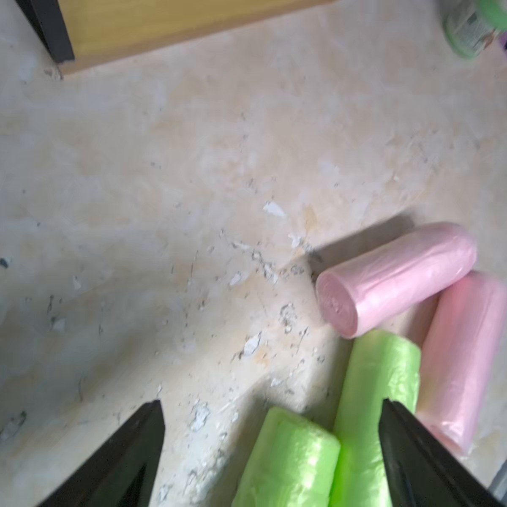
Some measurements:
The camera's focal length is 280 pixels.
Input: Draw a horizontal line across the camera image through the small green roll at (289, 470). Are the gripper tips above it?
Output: yes
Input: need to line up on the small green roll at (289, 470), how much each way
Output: right by 7 mm / down by 86 mm
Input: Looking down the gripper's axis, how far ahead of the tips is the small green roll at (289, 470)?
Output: about 29 mm
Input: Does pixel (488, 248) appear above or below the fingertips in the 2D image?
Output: above
